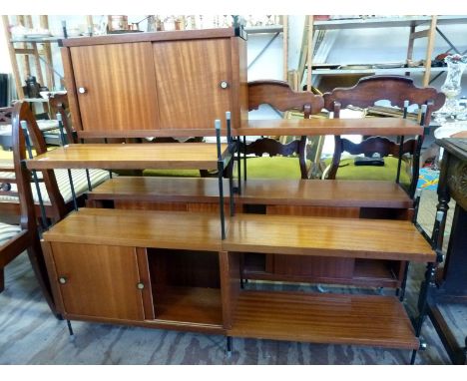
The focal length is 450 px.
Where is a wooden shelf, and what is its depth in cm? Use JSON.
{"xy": [255, 191], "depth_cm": 204.1}
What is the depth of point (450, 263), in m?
2.055
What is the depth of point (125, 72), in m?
1.814
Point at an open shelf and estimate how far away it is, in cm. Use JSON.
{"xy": [323, 319], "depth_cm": 188.3}
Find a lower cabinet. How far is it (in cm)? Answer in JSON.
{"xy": [136, 285], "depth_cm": 181.9}
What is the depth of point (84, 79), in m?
1.860
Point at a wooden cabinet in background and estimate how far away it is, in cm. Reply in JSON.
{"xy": [157, 82], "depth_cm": 181.2}
